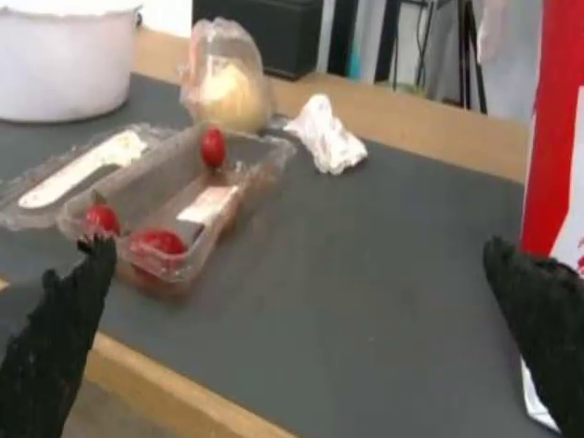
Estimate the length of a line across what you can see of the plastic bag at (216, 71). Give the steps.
True size ≈ 9.4 cm
Endpoints: (186, 65), (269, 84)
Size in pixels = sqrt((269 - 186)^2 + (84 - 65)^2) = 85 px
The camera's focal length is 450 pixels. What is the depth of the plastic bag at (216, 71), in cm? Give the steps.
Depth = focal length * true size / size in pixels = 450 * 9.4 / 85 = 49.8 cm
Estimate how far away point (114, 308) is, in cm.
28.6
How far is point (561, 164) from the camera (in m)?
0.241
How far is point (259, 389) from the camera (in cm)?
25.0
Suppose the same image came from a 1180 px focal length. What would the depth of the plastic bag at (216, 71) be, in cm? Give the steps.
Depth = focal length * true size / size in pixels = 1180 * 9.4 / 85 = 130.5 cm
